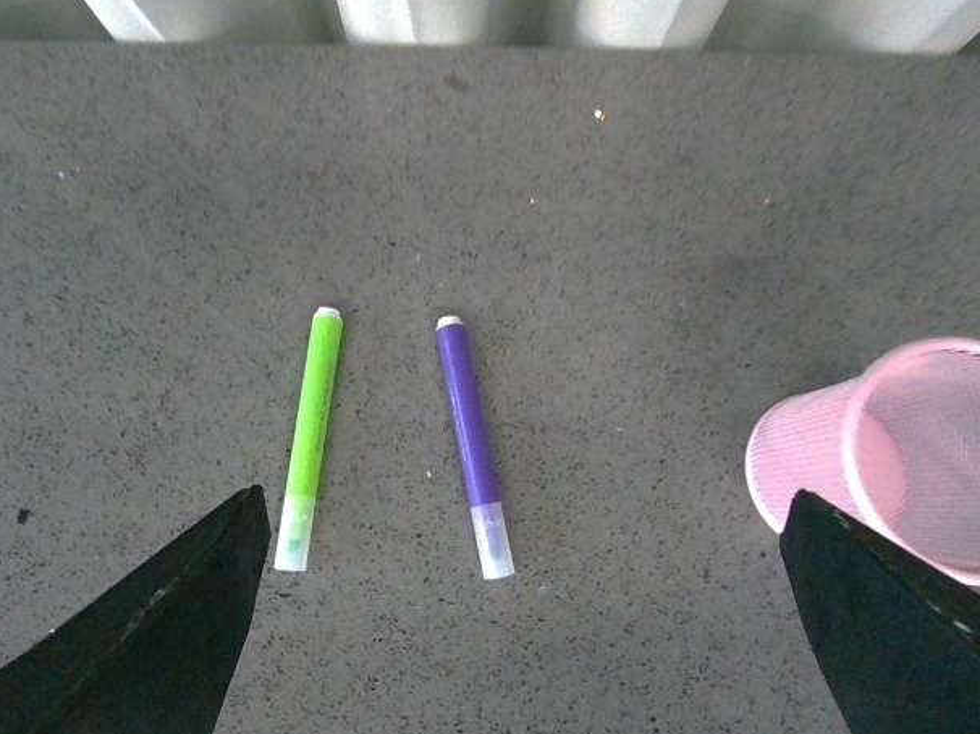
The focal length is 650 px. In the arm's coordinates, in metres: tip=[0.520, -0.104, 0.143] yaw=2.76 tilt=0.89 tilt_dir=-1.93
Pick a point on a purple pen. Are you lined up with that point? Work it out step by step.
Purple pen: pixel (453, 345)
Spot straight below the gripper: (483, 589)
Gap right in the image ≈ -0.016 m
Gap up in the image ≈ 0.116 m
Image right, in the arm's axes = (cos(yaw), sin(yaw)) = (cos(2.76), sin(2.76)) = (-0.928, 0.372)
Image up, in the arm's axes = (-sin(yaw), cos(yaw)) = (-0.372, -0.928)
Move = gap right × image right + gap up × image up = -0.016 × (-0.928, 0.372) + 0.116 × (-0.372, -0.928) = (-0.028, -0.114) m
Goal = tip + move = (0.520, -0.104) + (-0.028, -0.114) = (0.492, -0.218) m
Length of the move = √((-0.028)² + (-0.114)²) = 0.117 m
Lined up (within 0.02 m)? 0.117 ≥ 0.02, so no
